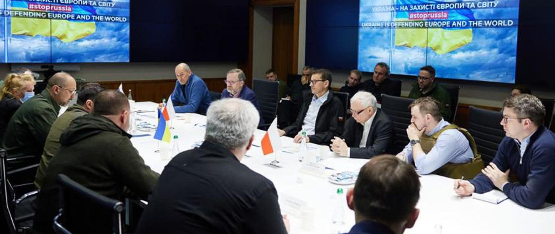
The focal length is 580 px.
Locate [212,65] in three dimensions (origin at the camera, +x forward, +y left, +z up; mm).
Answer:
(10114, 1141, 910)

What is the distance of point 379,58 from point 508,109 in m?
5.06

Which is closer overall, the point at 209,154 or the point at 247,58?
the point at 209,154

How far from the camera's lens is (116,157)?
2.65 m

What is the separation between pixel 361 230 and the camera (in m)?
1.39

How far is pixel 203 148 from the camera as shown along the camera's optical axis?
206 cm

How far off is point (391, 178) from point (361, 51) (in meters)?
7.02

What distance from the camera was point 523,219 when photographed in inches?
106

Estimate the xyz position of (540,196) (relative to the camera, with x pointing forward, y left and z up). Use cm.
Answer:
(280, -128, -39)

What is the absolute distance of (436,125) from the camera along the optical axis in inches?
149

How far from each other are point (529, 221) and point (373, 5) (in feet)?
19.1

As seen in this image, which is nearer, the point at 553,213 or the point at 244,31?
the point at 553,213

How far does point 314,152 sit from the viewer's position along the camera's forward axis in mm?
3885

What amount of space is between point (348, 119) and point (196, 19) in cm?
498

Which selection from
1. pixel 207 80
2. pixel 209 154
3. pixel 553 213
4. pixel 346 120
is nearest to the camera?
pixel 209 154

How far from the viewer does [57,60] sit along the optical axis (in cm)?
805

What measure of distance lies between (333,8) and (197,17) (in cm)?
230

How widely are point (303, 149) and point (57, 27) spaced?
18.1 feet

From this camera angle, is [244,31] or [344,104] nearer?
[344,104]

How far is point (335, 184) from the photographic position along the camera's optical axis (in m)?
3.24

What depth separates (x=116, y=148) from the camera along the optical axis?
265 centimetres

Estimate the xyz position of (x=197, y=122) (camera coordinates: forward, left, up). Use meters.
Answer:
(5.62, 0.78, -0.05)

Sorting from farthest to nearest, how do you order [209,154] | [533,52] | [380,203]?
[533,52] → [209,154] → [380,203]
